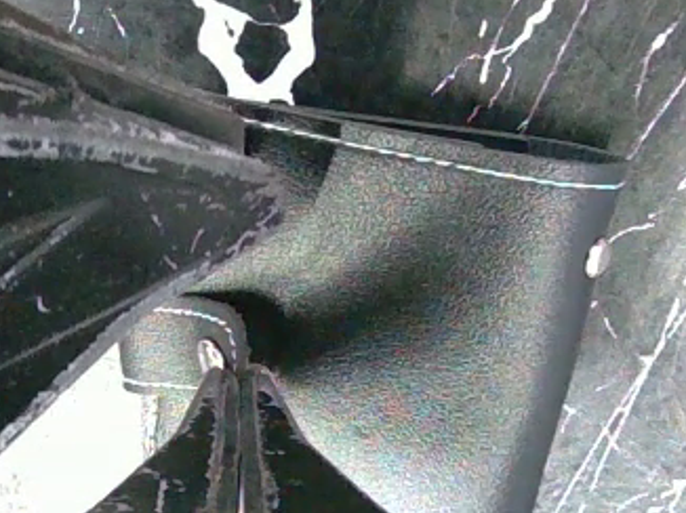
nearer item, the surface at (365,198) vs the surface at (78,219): the surface at (78,219)
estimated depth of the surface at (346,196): 14.0 cm
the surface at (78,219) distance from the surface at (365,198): 5.3 cm
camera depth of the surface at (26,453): 20.0 cm
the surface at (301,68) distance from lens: 14.7 cm
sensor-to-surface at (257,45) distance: 14.8 cm
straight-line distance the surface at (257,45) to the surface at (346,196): 3.3 cm
